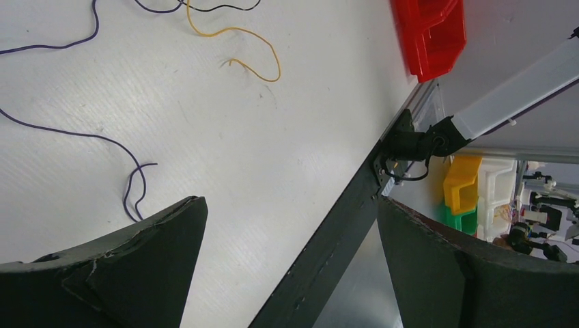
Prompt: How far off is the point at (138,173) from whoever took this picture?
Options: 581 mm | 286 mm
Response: 286 mm

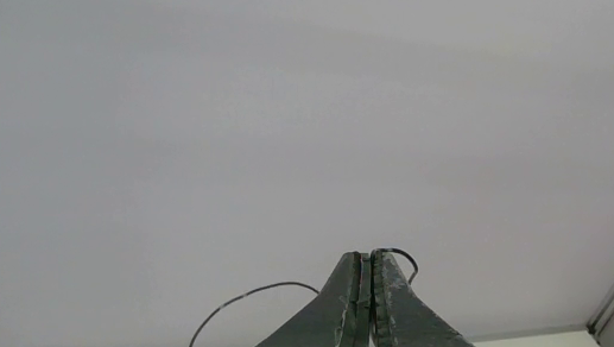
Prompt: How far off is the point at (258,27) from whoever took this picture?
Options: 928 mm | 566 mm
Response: 566 mm

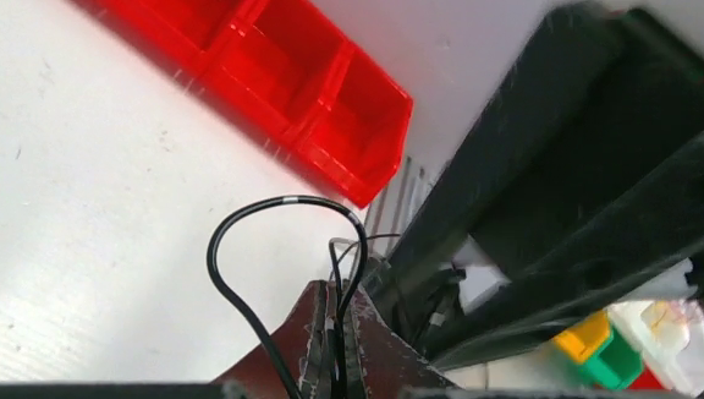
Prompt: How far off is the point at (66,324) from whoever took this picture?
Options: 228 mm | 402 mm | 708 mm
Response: 402 mm

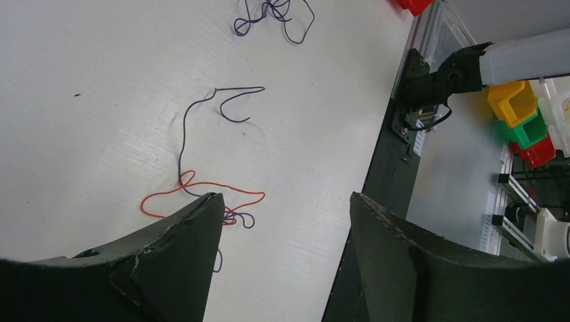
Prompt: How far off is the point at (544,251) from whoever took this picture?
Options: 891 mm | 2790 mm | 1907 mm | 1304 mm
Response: 891 mm

